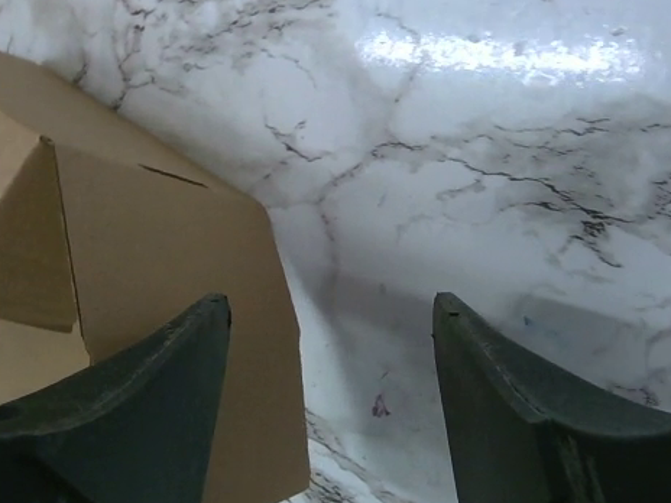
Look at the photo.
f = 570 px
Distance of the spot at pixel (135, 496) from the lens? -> Approx. 86 millimeters
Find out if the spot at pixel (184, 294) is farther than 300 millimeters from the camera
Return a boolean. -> False
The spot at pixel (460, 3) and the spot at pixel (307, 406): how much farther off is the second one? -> Approx. 63 millimeters
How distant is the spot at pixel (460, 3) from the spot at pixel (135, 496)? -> Approx. 145 millimeters
